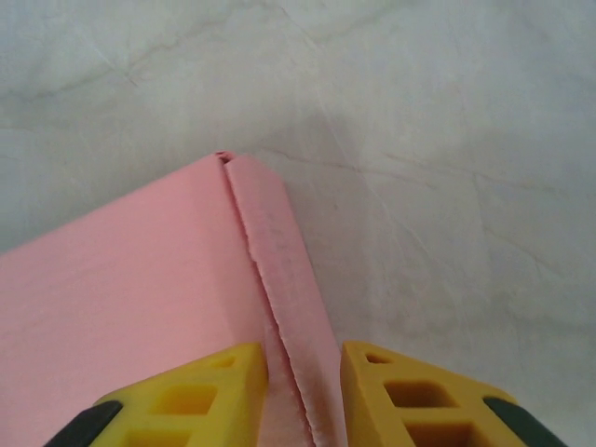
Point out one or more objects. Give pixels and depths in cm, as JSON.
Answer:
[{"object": "box", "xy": [122, 308], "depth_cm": 10.8}]

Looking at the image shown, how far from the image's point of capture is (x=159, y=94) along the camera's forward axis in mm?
155

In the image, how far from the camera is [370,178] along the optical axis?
0.13 m

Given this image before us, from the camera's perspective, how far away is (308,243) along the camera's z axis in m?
0.13

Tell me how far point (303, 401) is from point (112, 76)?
15.6 cm

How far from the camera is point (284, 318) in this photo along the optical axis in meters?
0.09

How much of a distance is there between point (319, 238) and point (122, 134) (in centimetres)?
9.9

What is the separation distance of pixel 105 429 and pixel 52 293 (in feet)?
0.26

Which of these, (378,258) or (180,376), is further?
(378,258)

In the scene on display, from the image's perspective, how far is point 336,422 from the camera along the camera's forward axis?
0.09 m

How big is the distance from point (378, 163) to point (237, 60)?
0.231 feet

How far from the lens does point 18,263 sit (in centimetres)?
12.2

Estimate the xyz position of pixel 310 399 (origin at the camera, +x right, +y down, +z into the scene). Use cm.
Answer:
(0.4, 4.4, 9.2)

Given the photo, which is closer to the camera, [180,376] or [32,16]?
[180,376]

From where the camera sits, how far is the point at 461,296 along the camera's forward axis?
11.8 centimetres

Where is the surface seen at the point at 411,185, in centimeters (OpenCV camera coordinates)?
(4.0, -1.3, 12.4)

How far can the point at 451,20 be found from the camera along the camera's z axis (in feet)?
0.40

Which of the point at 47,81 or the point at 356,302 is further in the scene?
the point at 47,81
